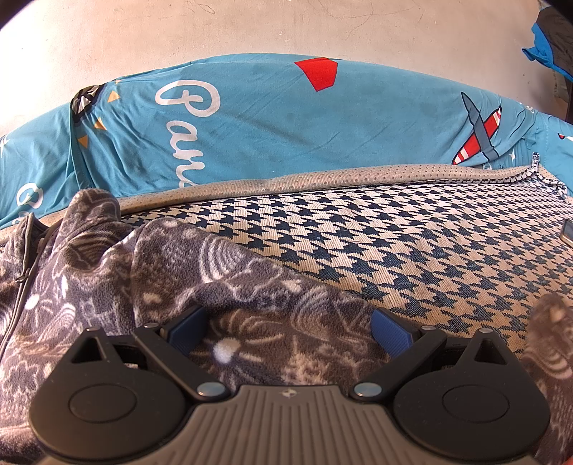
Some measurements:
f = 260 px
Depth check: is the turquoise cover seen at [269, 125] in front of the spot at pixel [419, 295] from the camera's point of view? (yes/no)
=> no
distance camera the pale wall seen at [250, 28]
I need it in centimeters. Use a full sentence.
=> From the lens, the pale wall seen at [250, 28] is about 30.7 cm away.
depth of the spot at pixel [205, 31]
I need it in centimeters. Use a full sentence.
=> The spot at pixel [205, 31] sits 29.7 cm from the camera.
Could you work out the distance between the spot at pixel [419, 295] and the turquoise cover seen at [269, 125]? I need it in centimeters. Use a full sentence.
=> The segment joining the spot at pixel [419, 295] and the turquoise cover seen at [269, 125] has a length of 25.9 cm.
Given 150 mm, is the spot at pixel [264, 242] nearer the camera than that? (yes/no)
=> no
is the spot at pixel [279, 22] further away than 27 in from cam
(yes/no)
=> no
